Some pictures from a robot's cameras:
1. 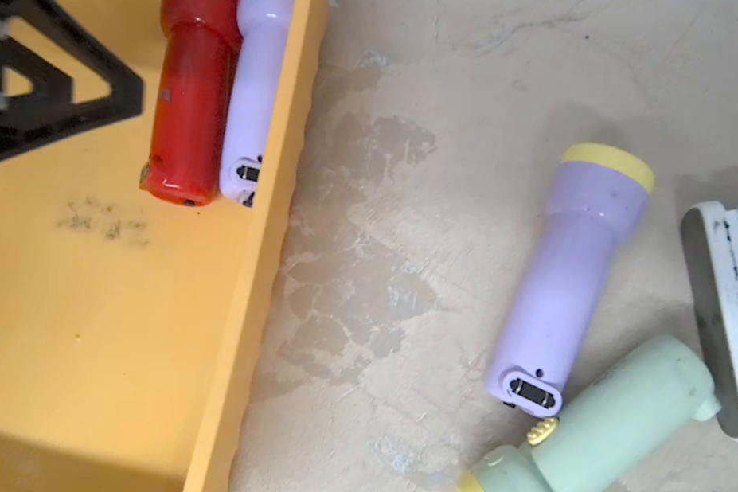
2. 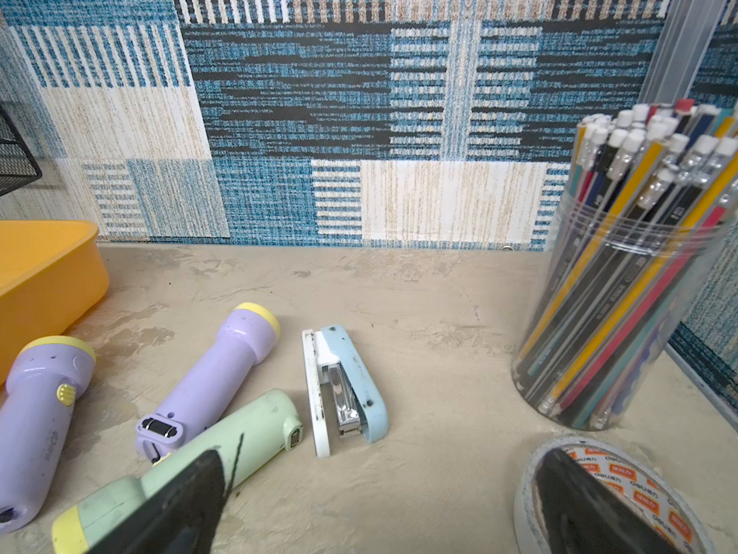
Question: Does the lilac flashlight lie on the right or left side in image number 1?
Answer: right

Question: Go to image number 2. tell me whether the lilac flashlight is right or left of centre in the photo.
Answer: left

